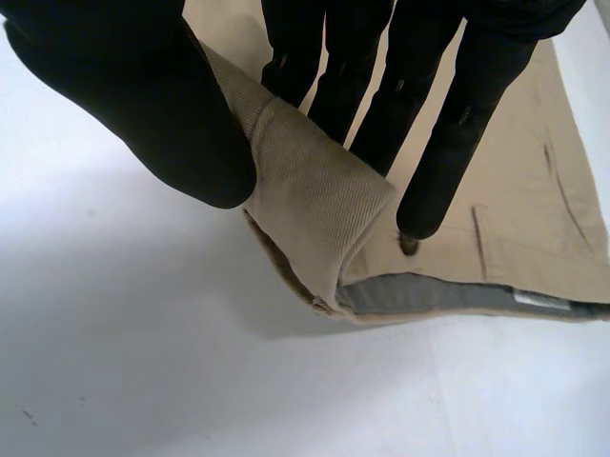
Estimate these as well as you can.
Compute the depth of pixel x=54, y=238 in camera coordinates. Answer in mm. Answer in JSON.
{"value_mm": 155}
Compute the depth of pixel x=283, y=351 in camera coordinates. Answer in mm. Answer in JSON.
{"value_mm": 185}
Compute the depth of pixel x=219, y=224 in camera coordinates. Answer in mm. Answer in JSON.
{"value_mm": 189}
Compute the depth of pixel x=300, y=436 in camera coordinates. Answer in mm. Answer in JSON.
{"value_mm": 177}
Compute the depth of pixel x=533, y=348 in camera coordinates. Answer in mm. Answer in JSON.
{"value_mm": 272}
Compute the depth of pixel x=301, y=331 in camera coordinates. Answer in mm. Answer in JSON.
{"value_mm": 192}
